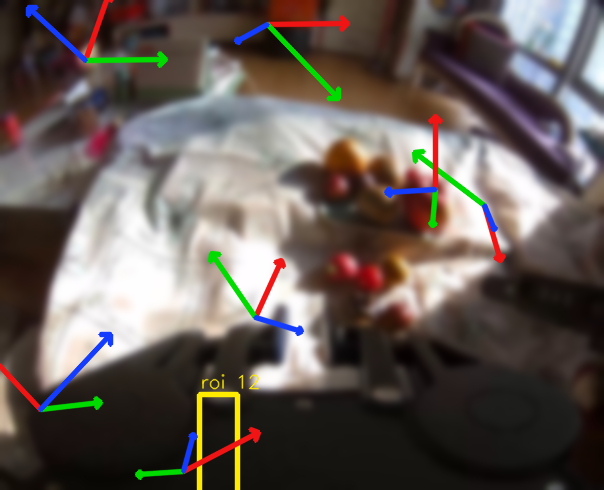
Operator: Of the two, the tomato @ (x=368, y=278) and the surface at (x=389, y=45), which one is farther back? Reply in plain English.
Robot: The surface at (x=389, y=45), it's more distant.
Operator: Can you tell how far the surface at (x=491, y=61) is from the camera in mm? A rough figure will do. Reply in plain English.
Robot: It's roughly 1348 millimetres from the lens.
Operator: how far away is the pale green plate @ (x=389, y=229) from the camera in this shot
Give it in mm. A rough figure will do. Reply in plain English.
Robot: Estimated at 378 millimetres.
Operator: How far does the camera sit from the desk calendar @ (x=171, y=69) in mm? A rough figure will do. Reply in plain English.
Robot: I'd say 660 millimetres.
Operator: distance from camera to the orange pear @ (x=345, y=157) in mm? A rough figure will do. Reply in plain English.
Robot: Maybe 395 millimetres.
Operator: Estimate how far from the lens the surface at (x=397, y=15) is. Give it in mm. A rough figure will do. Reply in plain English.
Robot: Looks like 1832 millimetres.
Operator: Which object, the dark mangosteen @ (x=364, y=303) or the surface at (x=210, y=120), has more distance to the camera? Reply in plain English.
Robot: The surface at (x=210, y=120).
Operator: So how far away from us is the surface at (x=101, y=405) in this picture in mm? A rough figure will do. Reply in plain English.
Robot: Maybe 46 millimetres.
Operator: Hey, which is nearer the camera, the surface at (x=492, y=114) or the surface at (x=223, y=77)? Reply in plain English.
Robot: The surface at (x=223, y=77), I think.
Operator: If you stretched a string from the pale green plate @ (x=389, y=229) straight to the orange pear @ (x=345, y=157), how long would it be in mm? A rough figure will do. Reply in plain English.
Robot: Straight line: 121 millimetres.
